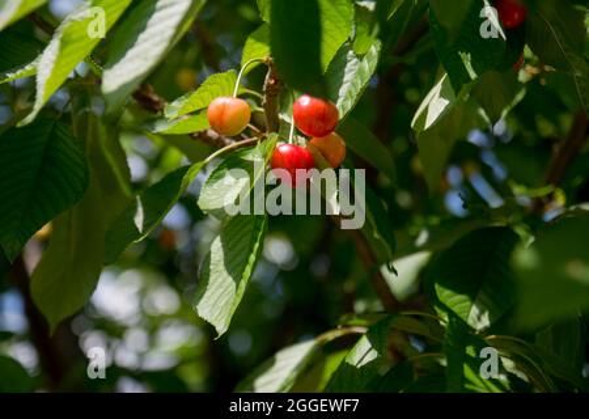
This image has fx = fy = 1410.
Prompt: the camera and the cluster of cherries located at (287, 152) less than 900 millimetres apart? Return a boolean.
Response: true

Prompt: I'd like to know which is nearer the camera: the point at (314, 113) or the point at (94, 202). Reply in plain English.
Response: The point at (314, 113) is the nearer one.

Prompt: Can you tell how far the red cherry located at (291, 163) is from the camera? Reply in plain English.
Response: Roughly 629 millimetres.

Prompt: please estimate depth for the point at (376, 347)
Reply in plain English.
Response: The point at (376, 347) sits about 674 millimetres away.

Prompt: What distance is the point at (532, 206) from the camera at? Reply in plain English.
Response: Around 896 millimetres.

